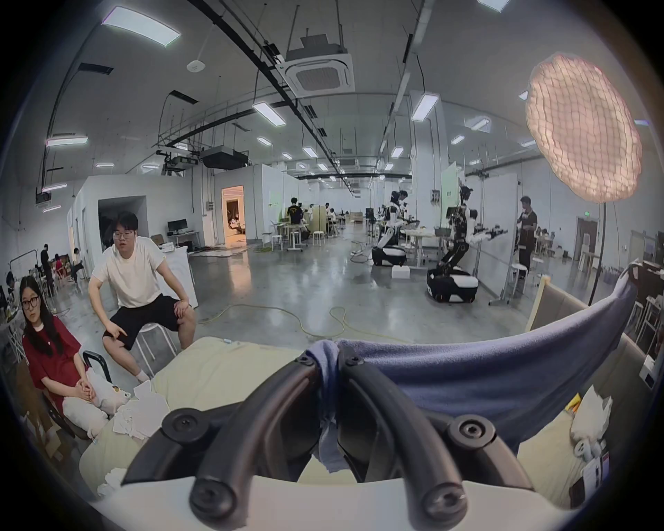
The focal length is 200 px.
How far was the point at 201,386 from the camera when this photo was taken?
0.589 m

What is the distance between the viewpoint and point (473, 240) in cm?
193.8

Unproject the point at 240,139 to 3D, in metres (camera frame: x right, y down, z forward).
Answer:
(-3.085, -4.236, 5.189)

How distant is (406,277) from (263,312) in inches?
90.05

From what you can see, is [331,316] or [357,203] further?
[357,203]

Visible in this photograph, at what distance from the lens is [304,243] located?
19.880ft

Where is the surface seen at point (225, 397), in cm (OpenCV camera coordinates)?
(-40.9, 50.3, 56.5)

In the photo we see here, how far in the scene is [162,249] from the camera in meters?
1.625

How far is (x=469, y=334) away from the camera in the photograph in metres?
1.543

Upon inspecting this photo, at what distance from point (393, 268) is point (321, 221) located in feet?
11.815

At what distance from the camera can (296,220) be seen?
5976 millimetres

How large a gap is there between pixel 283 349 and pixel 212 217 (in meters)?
6.905

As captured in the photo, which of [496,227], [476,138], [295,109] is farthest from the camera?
[476,138]

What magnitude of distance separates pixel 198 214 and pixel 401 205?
628.9 cm

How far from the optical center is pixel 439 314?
1.967 m

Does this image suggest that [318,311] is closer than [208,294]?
Yes

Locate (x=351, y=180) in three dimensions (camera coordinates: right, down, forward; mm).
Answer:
(646, -2898, 6218)

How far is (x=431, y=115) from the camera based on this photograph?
162.45 inches

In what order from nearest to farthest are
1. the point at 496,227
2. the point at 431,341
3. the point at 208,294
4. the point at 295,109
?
the point at 431,341 < the point at 496,227 < the point at 208,294 < the point at 295,109

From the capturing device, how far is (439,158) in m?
4.489

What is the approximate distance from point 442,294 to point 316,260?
2.830 metres

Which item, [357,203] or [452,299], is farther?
[357,203]

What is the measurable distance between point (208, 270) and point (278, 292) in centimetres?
229.4
